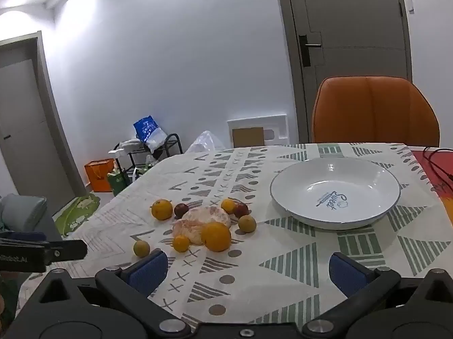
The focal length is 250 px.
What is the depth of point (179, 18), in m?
1.570
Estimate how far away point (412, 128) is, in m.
0.730
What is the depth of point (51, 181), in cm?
216.7
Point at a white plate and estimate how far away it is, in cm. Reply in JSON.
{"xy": [327, 193], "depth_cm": 41.8}
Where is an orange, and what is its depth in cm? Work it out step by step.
Pixel: (216, 237)
Endpoints: (201, 236), (231, 236)
Apparent size = 231 - 201 = 30 px
Physical size: about 4.1 cm
Distance from the camera = focal length * physical size / apparent size = 250 * 4.1 / 30 = 34.2 cm
